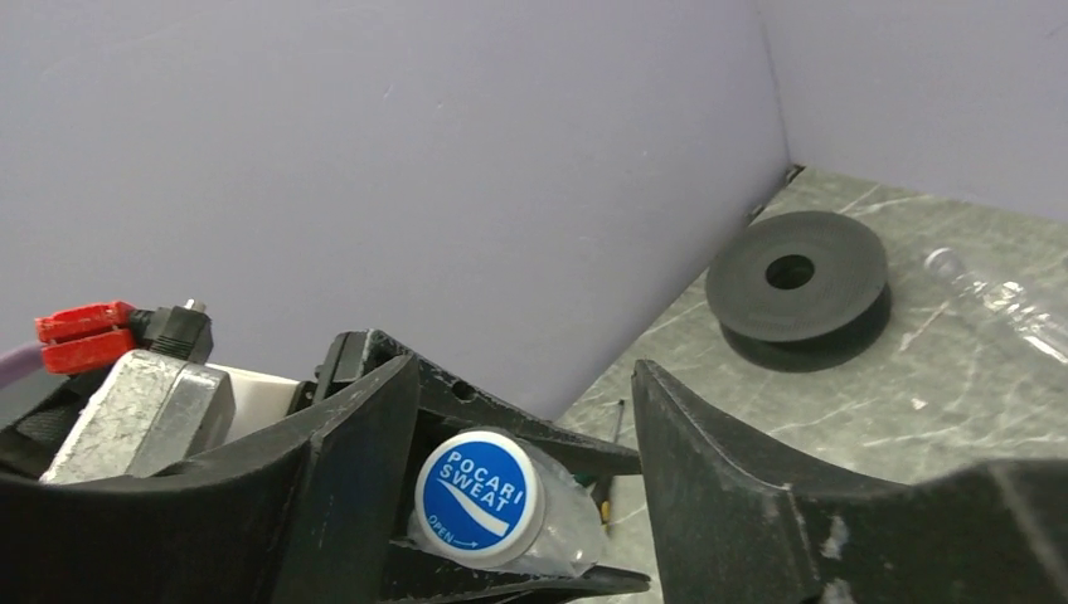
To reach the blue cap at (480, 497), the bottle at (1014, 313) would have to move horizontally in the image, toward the left.
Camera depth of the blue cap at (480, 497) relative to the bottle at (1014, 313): closer.
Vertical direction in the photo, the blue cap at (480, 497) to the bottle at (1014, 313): up.
